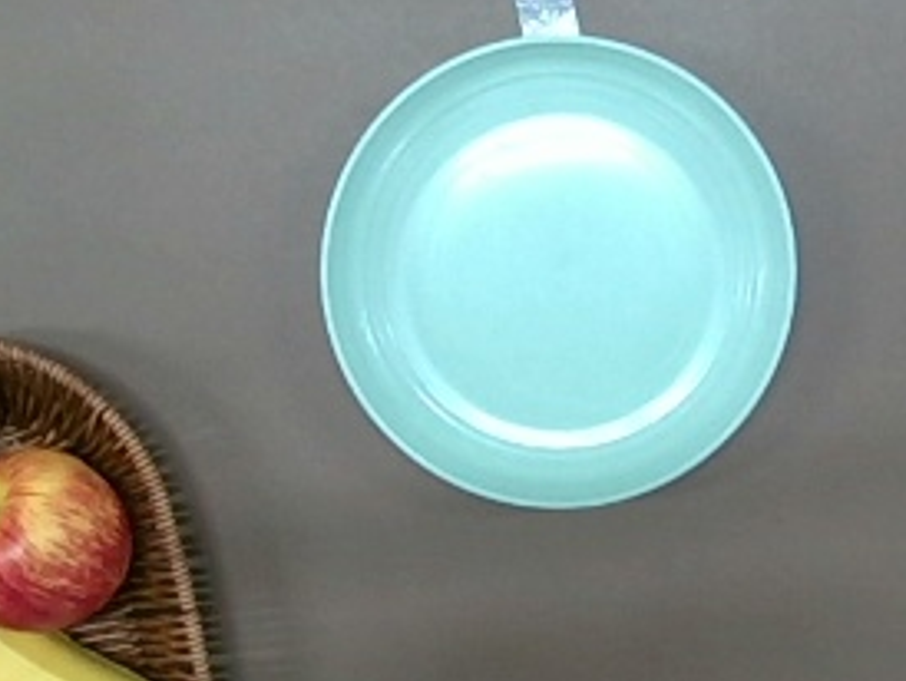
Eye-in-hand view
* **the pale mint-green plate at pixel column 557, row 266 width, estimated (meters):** 0.196
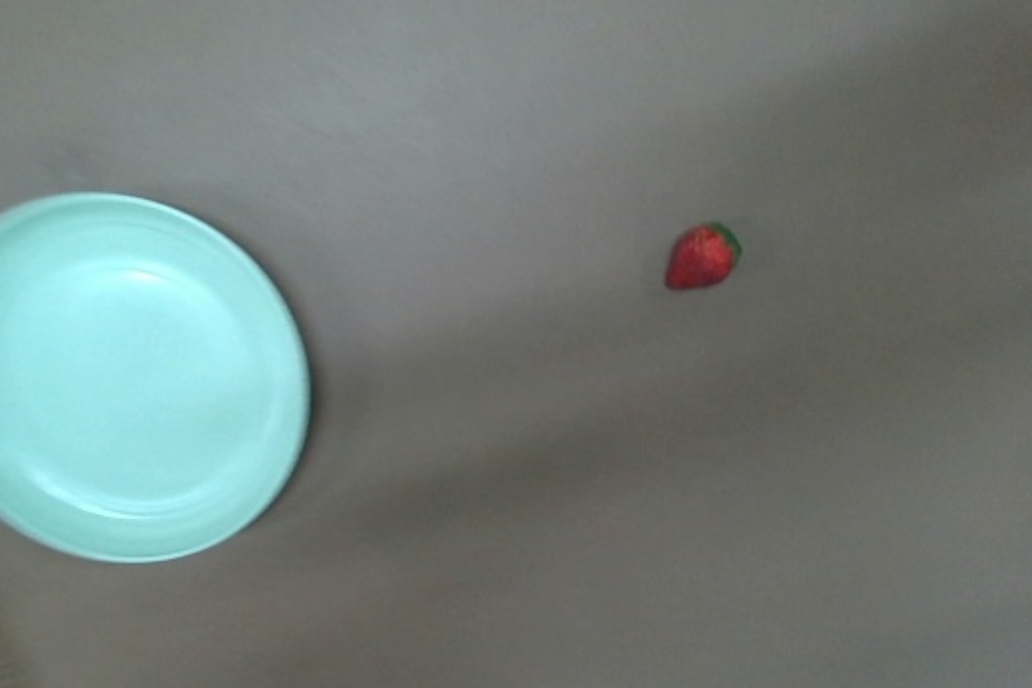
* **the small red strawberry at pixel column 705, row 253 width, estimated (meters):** 0.033
